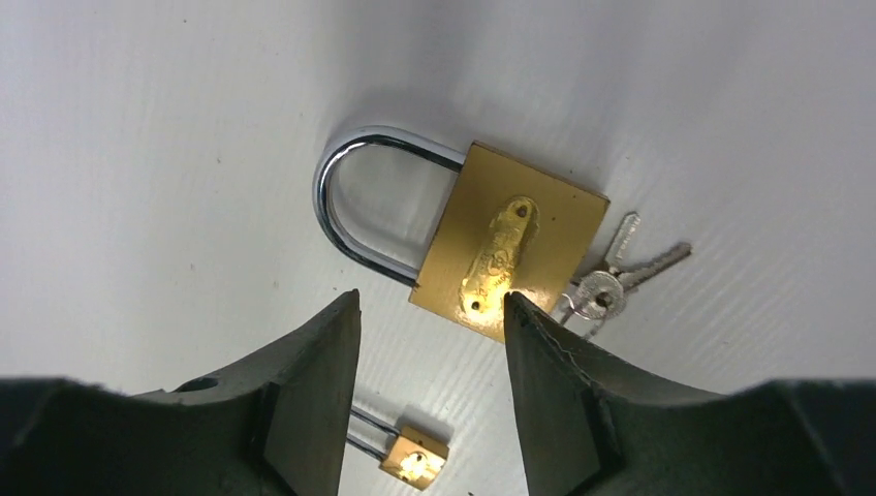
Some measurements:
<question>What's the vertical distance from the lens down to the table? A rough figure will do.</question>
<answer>About 6 in.</answer>
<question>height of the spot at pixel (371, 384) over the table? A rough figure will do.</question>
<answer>About 0 in.</answer>
